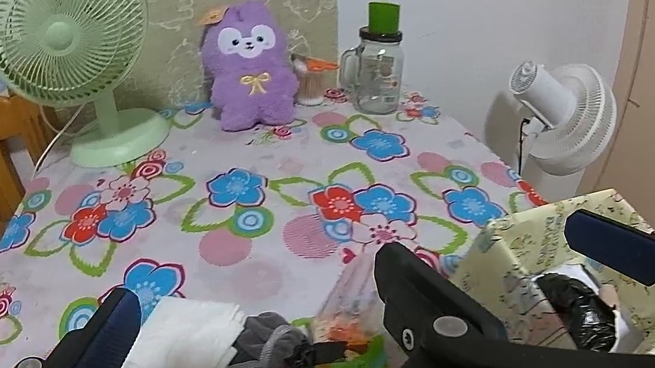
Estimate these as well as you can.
Which lies at the greater depth: the green desk fan at (66, 16) or the green lid at (381, 14)?
the green lid

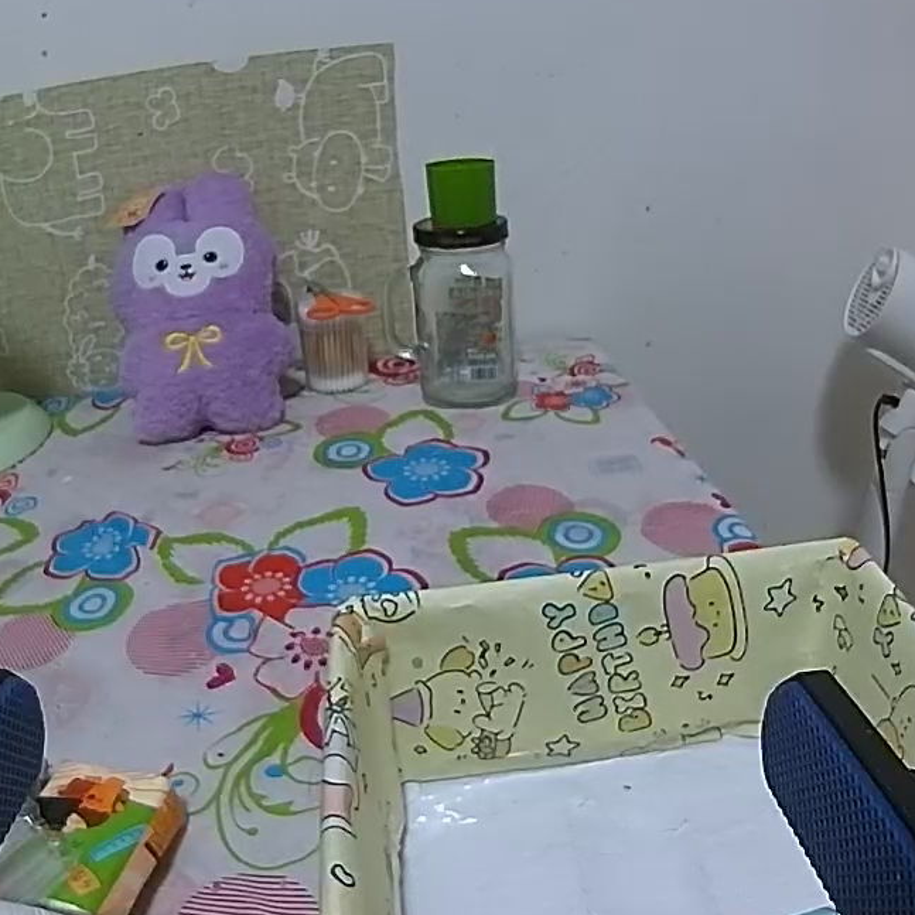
Which lies at the greater depth: the yellow patterned box at (638, 656) or the purple plush at (191, 286)?
the purple plush

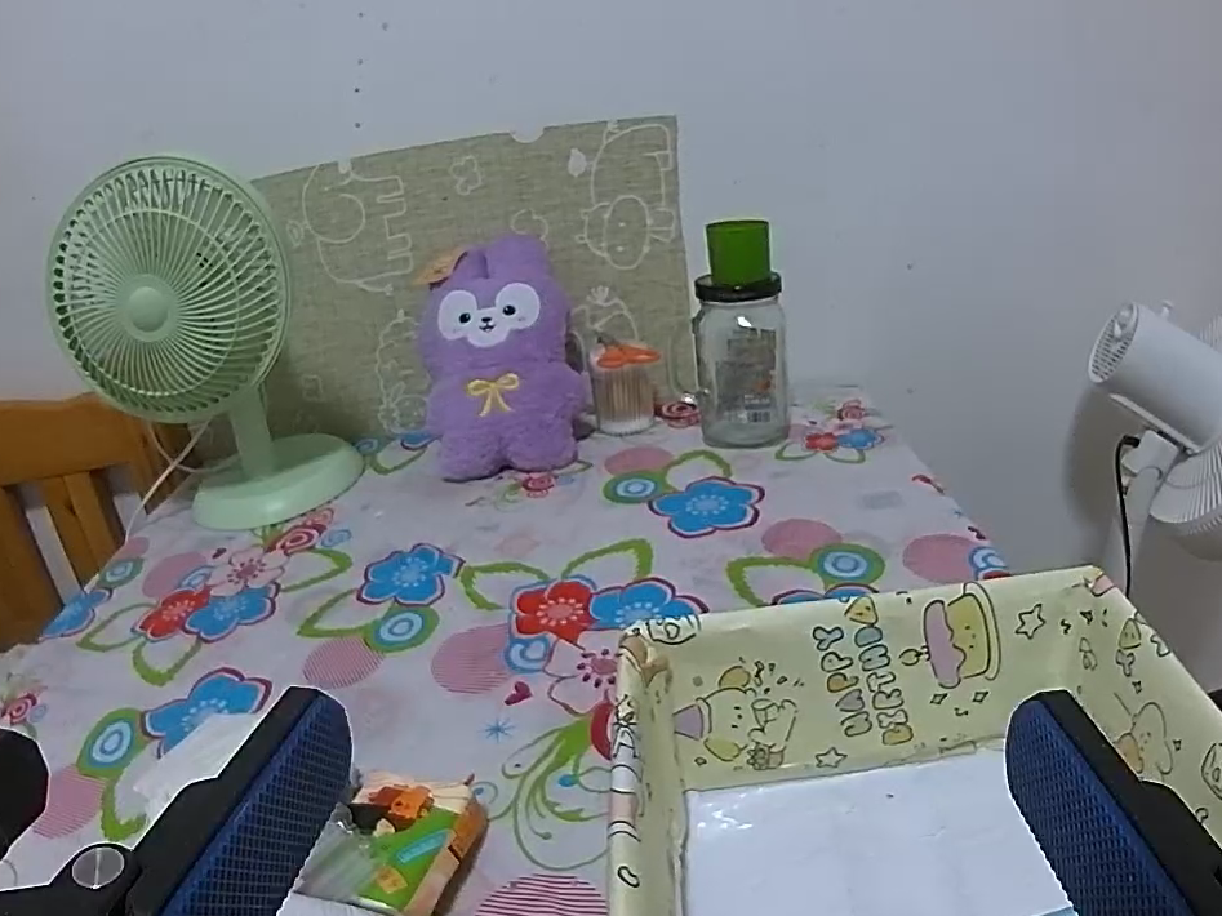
Which lies at the greater depth: the green lid at (736, 247) or the green desk fan at (163, 275)?
the green lid

